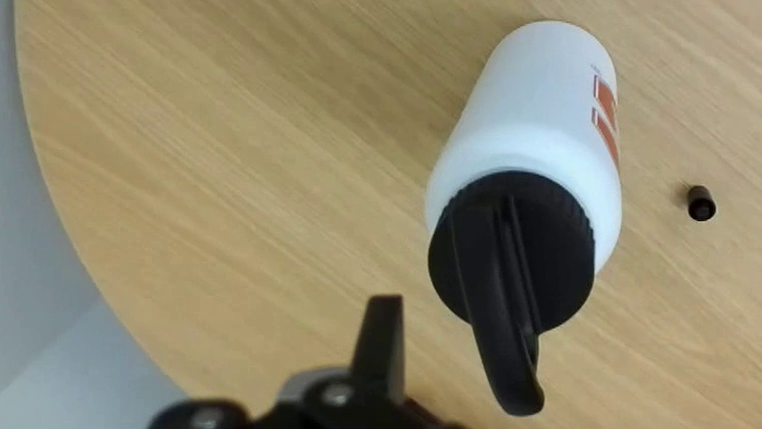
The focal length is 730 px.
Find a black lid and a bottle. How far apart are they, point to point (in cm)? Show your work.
Black lid: pixel (514, 243), depth ~ 27.6 cm
Bottle: pixel (522, 203), depth ~ 28.1 cm
Offset across the image ~ 1.6 cm
Depth offset = 28.1 - 27.6 = 0.5 cm
Total distance = sqrt(offset across the image**2 + depth offset**2) = sqrt(1.6**2 + 0.5**2) = 1.7 cm
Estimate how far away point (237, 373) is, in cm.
69.8
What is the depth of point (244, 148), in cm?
56.9
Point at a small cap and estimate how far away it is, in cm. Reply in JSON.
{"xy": [699, 196], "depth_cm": 51.4}
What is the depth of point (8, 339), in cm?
81.5
